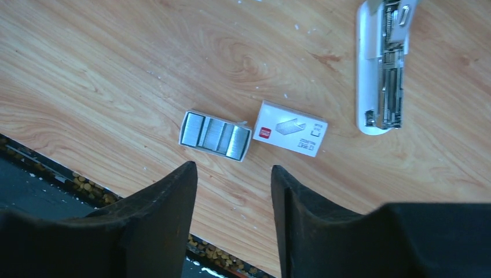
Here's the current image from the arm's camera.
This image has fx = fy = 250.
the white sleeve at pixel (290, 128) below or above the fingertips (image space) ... above
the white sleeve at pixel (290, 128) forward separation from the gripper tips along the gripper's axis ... 2.0 inches
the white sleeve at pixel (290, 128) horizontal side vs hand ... right
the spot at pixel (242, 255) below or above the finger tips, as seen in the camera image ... below
